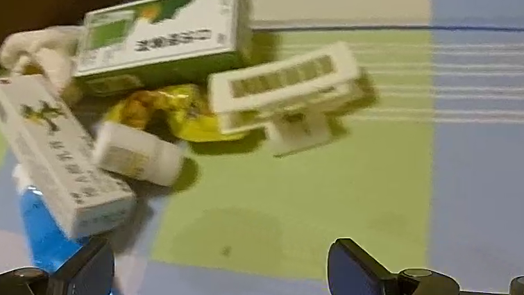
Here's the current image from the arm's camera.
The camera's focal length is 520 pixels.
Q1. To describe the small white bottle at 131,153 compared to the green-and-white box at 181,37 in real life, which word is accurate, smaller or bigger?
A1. smaller

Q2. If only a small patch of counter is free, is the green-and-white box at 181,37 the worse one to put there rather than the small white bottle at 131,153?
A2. yes

